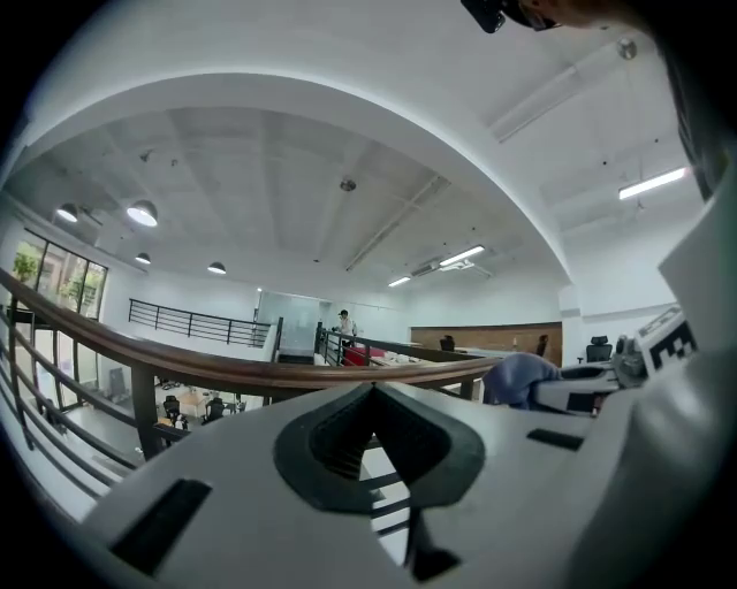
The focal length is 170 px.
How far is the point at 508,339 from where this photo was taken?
147.37 inches
